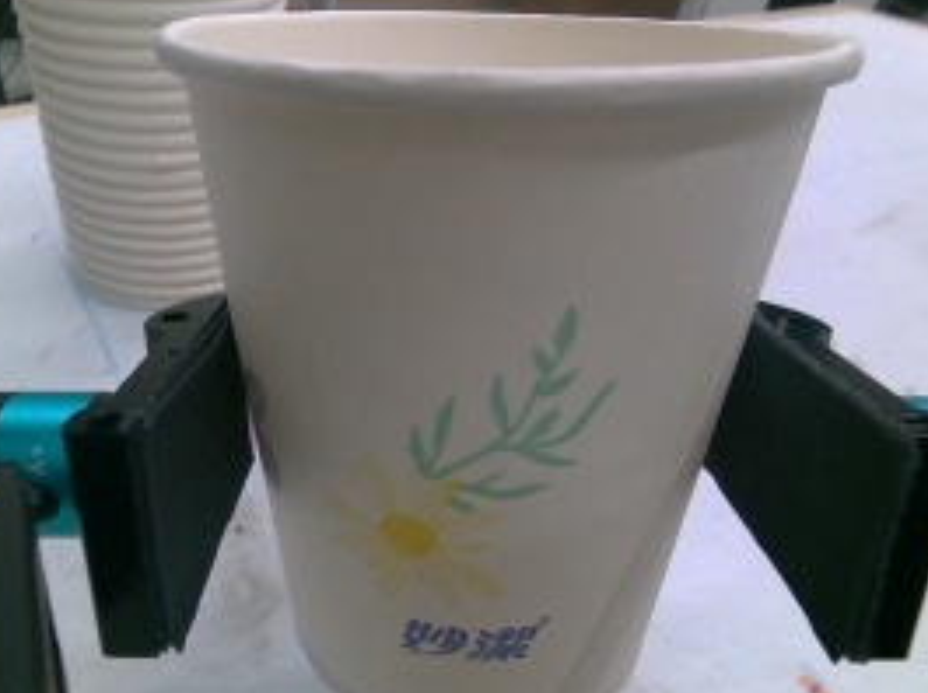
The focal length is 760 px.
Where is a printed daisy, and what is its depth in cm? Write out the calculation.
Location: (407, 530)
Edges: (341, 522), (483, 544)
Span in pixels = sqrt((483 - 341)**2 + (544 - 522)**2) = 144 px
Actual span ~ 1.6 cm
Depth = focal length * actual span / span in pixels = 760 * 1.6 / 144 = 8.4 cm
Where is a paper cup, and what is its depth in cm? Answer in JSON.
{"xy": [506, 180], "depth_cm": 5.8}
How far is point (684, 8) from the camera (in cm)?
219.0
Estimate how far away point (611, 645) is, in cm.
9.4
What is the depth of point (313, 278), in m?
0.07
